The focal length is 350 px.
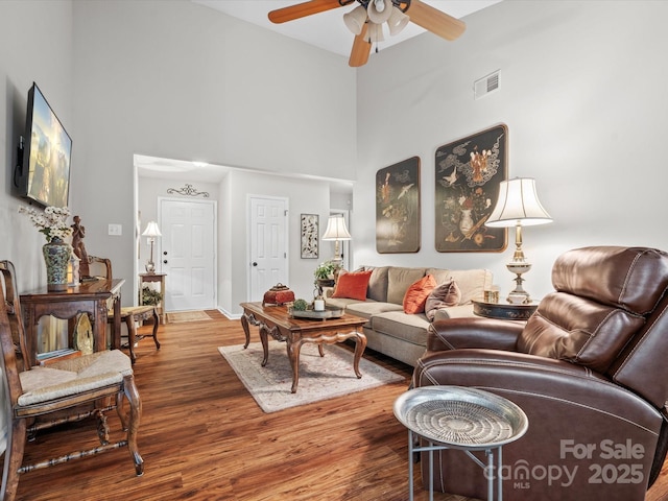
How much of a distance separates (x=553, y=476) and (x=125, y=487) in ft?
5.72

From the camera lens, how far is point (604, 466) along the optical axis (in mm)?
1236

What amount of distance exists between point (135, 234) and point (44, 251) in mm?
1865

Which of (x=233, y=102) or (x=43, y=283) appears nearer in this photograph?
(x=43, y=283)

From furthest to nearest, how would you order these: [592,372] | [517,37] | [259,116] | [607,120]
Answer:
[259,116] > [517,37] > [607,120] > [592,372]

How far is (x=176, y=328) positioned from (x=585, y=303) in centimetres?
461

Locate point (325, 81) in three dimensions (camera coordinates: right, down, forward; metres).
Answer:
(-0.13, -2.53, 5.21)

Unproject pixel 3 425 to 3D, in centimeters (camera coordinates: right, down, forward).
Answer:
(-167, 88, 175)

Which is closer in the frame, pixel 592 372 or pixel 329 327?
pixel 592 372

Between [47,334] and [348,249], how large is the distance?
5696 mm

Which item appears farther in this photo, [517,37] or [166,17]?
[166,17]

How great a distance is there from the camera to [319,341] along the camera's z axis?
101 inches

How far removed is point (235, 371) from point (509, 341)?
2.16 metres

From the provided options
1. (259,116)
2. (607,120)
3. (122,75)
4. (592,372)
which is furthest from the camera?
(259,116)

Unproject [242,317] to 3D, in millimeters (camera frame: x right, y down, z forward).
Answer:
(-949, 700, 3607)

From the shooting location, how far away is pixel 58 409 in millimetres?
1477

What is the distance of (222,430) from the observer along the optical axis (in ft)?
6.57

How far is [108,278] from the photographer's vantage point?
11.9ft

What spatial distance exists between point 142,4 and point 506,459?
212 inches

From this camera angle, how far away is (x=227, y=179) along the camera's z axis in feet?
19.0

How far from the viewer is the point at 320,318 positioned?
2.69 metres

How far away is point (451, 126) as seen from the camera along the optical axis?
3.80 metres

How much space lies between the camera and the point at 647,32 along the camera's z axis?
2348 mm
